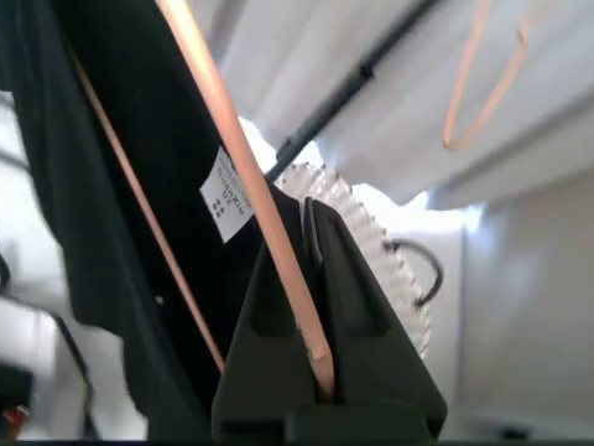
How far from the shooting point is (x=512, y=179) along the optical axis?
4.163 feet

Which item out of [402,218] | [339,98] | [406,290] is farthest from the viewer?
[402,218]

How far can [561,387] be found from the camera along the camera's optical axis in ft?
3.631

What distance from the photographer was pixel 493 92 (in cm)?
96.5

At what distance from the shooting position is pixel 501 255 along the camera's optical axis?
1.396m

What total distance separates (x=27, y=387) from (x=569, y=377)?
4.178ft

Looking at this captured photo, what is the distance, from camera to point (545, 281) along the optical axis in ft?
4.086

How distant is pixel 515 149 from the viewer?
113.6 cm

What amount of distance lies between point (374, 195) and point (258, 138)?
462 mm

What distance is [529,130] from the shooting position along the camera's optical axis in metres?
1.062

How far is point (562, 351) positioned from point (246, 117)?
110.5 cm

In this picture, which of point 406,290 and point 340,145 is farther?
point 340,145

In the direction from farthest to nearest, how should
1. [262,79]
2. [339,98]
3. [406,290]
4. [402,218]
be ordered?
[402,218] > [262,79] > [406,290] > [339,98]

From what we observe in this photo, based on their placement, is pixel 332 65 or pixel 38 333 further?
pixel 332 65

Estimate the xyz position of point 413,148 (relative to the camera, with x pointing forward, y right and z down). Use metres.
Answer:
(1.192, 0.337, -0.219)

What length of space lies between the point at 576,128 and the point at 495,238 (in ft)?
1.659

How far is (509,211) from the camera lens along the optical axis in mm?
1428

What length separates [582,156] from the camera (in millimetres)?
1124

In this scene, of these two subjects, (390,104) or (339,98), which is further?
(390,104)

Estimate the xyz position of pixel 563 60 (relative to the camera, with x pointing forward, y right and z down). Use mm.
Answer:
(866, 555, -340)

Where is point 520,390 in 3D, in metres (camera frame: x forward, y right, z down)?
(1.187, 0.640, 0.483)

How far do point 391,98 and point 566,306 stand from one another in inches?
30.34

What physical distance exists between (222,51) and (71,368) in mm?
793
